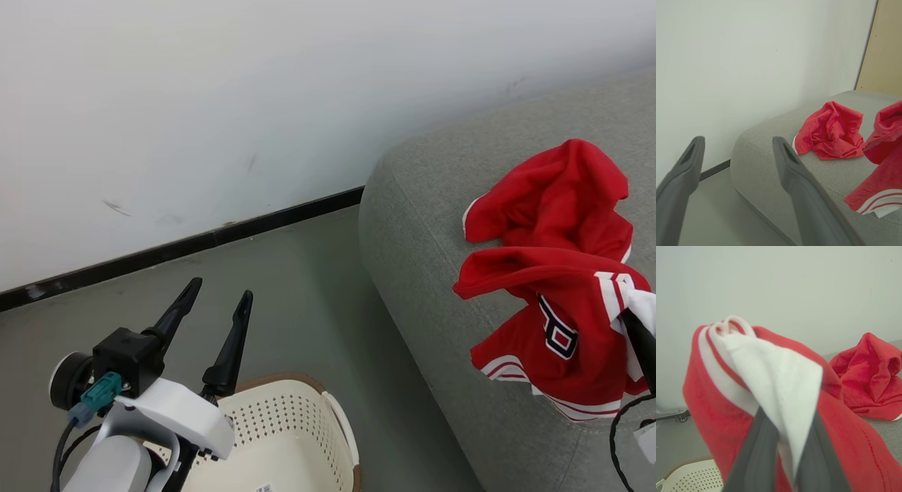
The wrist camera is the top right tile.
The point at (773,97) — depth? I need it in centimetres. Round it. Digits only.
106

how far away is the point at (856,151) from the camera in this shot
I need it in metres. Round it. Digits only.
0.49

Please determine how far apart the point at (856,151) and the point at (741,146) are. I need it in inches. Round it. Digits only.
14

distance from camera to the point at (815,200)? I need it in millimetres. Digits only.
65

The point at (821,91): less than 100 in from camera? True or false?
true

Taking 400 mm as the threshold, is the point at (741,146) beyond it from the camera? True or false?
true

